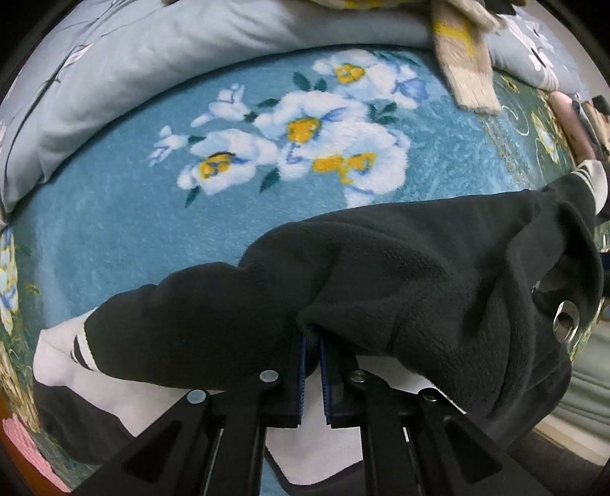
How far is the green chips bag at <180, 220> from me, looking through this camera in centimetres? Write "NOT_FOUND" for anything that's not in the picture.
NOT_FOUND
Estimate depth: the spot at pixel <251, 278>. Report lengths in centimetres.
11.9cm
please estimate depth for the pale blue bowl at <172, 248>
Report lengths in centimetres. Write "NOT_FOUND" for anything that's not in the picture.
NOT_FOUND
